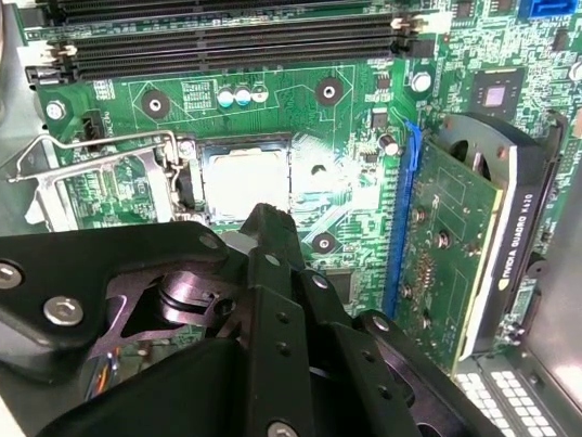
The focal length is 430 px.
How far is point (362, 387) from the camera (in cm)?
8.5
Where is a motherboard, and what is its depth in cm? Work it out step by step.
Location: (310, 108)
Endpoints: (40, 187), (569, 187)
Size in pixels = 569 - 40 = 529 px
Physical size ≈ 24.6 cm
Depth = focal length · physical size / size in pixels = 430 · 24.6 / 529 = 20.0 cm
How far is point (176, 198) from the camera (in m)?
0.205
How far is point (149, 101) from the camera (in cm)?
18.6
